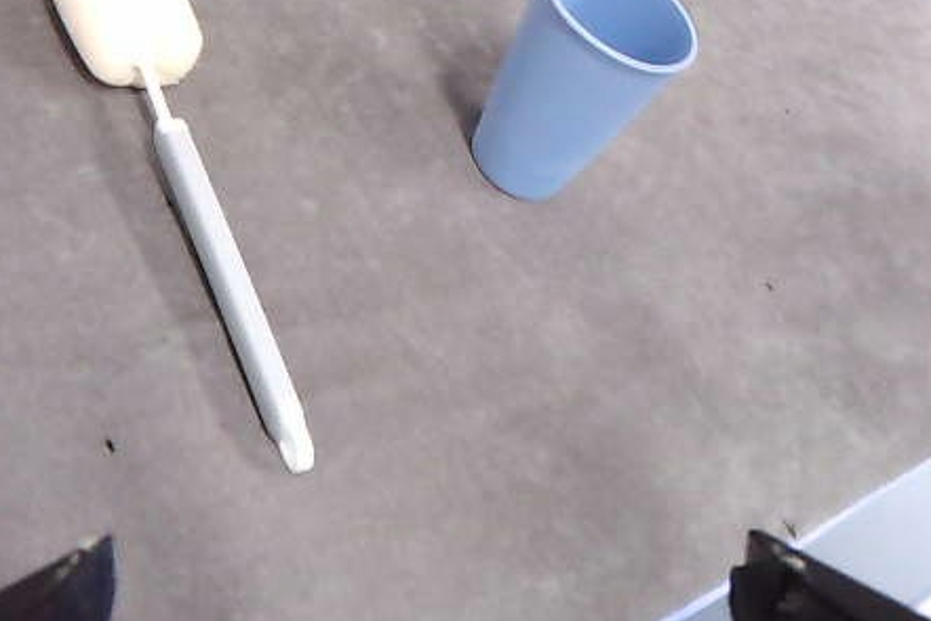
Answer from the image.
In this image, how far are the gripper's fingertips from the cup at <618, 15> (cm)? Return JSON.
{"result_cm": 43.6}

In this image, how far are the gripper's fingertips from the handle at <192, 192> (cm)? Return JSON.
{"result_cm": 31.1}

